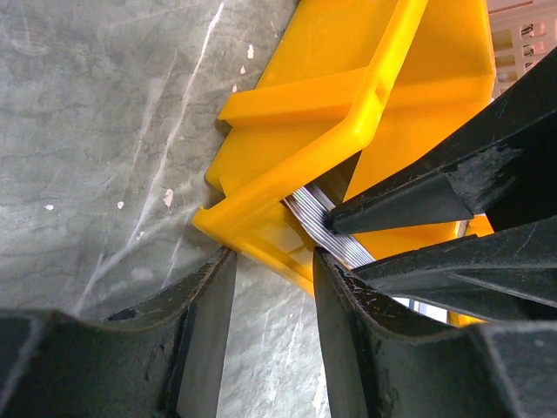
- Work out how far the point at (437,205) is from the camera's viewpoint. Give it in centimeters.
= 13.5
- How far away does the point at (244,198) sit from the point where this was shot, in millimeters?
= 117
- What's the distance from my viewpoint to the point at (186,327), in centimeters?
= 7.7
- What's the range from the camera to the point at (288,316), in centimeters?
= 20.9
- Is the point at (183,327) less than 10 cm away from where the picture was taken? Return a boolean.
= true
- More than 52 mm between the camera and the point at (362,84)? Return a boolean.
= true
